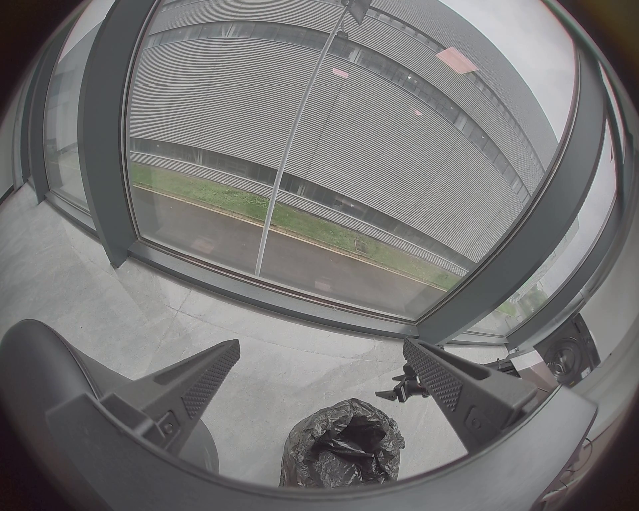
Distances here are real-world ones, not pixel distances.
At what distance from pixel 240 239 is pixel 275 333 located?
0.341 meters

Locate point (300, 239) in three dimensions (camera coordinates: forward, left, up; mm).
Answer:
(524, 57, 53)

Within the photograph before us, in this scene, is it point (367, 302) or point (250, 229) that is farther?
point (367, 302)

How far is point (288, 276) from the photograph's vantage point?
622mm

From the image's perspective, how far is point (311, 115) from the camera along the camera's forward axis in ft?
1.035

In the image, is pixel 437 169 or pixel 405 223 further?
pixel 405 223

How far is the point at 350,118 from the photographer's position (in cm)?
31.5

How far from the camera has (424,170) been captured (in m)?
0.371

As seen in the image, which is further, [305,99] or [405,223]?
[405,223]

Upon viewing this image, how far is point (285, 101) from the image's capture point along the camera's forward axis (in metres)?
0.296

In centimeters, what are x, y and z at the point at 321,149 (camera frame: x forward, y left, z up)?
(36.3, -0.6, 25.2)

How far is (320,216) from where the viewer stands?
0.473 meters

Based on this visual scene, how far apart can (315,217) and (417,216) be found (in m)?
0.297

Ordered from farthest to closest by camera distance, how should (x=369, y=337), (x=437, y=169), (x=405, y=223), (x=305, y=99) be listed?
(x=369, y=337) > (x=405, y=223) > (x=437, y=169) > (x=305, y=99)

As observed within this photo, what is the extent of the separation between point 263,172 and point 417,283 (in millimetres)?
661

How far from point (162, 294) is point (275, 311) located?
0.422 metres

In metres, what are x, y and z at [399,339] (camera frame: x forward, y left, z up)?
(0.739, -0.385, -0.395)

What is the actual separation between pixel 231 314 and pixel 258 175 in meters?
0.458

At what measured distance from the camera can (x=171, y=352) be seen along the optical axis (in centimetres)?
37.0

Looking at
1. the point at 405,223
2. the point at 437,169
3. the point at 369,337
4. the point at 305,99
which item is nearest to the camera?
the point at 305,99

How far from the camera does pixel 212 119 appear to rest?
307 millimetres

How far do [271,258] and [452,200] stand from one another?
59.7 centimetres

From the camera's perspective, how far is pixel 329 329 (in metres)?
0.652
